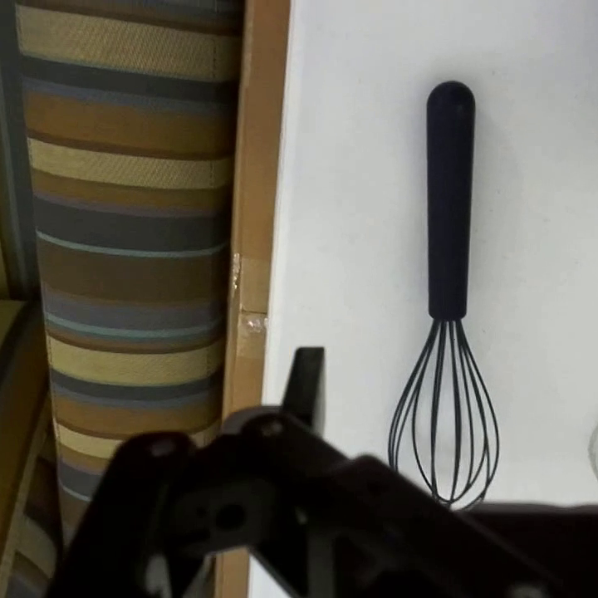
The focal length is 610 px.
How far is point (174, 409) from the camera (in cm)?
43.6
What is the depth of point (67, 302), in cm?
40.2
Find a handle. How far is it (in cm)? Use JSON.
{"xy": [450, 105], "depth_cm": 29.6}
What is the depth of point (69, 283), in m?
0.40
